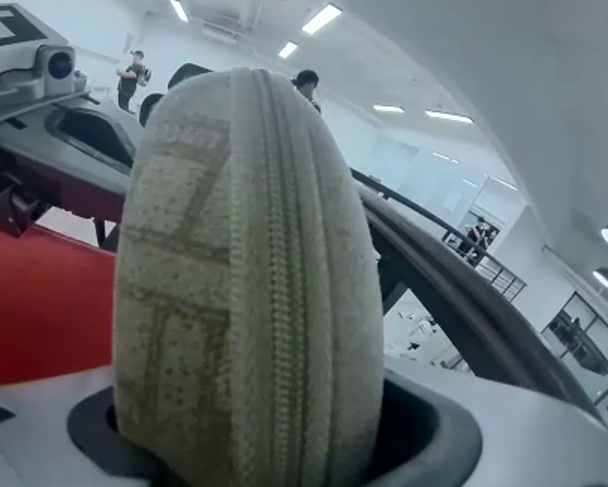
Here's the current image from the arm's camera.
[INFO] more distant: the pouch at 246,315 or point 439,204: point 439,204
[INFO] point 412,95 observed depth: 4.9 m
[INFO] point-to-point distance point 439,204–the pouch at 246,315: 6.3 m
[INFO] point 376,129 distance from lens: 7.1 m
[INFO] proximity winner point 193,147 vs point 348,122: point 193,147
